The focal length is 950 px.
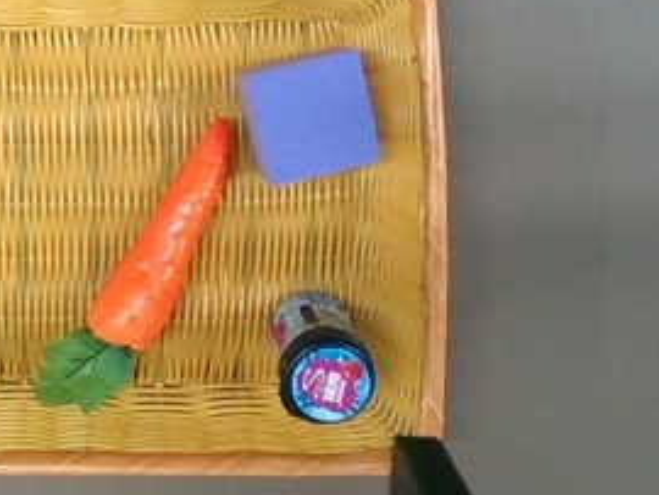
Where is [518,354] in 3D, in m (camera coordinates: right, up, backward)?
(0.112, -0.063, -0.614)

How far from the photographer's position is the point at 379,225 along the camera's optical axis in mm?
554

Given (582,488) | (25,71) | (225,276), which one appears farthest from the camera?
(582,488)

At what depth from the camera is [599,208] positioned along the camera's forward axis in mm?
602

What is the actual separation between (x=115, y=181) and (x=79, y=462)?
0.158 m

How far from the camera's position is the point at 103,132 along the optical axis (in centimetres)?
53.9

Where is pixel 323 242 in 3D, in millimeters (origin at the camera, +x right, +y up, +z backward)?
(-5, 4, -570)

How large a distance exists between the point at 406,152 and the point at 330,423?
0.149m

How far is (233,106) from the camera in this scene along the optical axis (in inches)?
21.48

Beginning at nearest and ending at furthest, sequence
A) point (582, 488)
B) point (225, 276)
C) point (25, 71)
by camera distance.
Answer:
point (25, 71)
point (225, 276)
point (582, 488)

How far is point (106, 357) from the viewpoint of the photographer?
0.535 metres

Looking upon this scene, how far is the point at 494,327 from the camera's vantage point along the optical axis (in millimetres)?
607

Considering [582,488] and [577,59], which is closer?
[577,59]

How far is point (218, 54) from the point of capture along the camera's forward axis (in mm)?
538

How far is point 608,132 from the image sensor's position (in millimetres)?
592

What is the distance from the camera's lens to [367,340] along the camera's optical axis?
1.889 feet

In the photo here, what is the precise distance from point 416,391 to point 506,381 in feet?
0.313

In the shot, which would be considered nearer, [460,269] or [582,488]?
[460,269]

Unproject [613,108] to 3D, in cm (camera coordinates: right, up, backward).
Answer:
(16.6, 8.4, -59.0)

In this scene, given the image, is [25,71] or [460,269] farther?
[460,269]

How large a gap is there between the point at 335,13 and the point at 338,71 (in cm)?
5.7

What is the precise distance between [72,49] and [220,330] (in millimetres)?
188

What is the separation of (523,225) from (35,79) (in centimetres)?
30.4
